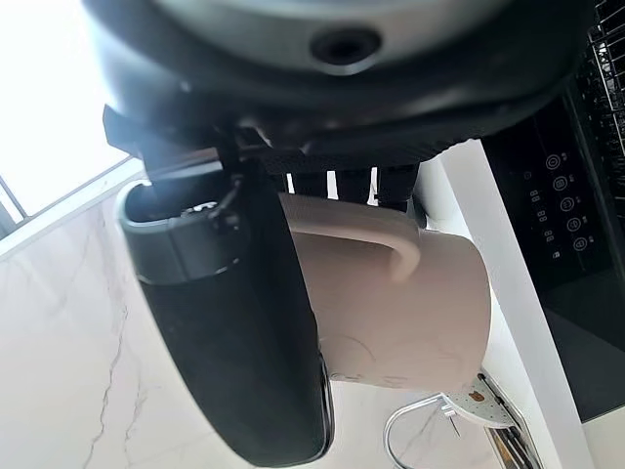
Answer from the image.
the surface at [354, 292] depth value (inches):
4
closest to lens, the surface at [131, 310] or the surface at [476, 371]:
surface at [476, 371]
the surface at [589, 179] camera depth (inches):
13
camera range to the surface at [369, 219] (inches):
4
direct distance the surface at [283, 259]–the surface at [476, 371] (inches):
4
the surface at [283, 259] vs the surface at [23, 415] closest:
surface at [283, 259]
